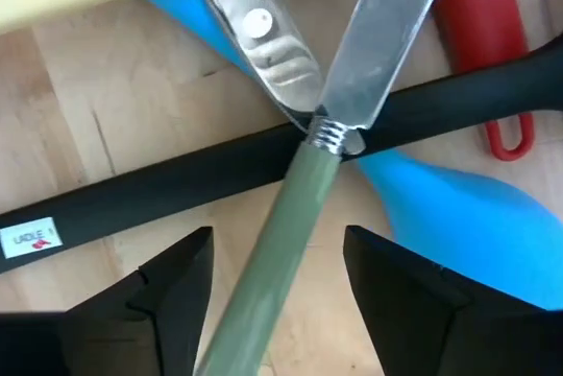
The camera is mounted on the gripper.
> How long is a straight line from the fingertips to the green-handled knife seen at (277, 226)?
About 0.013m.
